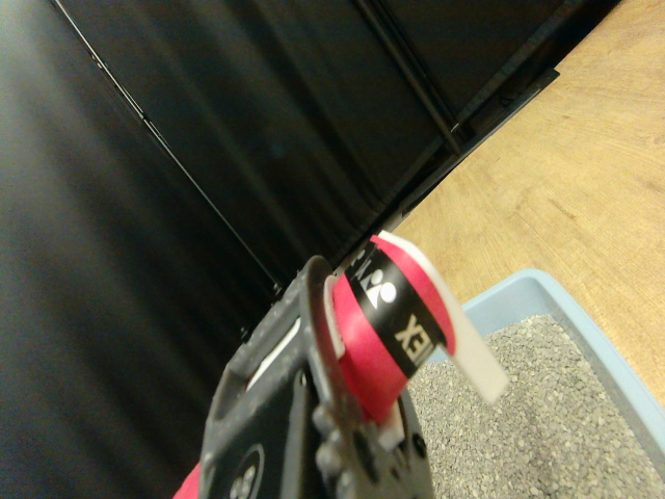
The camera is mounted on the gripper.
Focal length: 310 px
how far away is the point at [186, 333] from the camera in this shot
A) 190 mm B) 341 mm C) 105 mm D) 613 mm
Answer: D
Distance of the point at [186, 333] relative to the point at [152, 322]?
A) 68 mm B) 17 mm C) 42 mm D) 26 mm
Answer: A
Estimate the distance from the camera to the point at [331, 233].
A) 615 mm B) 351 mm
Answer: A
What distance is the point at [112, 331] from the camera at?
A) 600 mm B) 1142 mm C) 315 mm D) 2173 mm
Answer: A
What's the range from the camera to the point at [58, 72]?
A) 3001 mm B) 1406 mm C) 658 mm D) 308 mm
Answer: C
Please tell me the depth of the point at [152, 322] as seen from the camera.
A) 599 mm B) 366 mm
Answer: A
